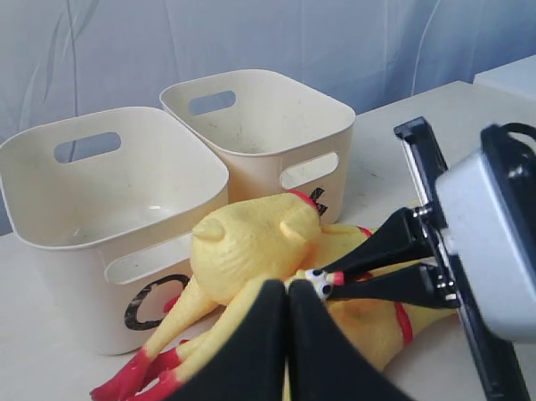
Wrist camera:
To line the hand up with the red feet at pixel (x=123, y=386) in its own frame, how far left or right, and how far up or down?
11.0 cm to the left, then 15.5 cm down
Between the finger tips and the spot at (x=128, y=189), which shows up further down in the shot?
the finger tips
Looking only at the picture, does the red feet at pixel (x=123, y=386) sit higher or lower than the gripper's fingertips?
lower
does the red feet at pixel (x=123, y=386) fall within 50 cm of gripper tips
yep
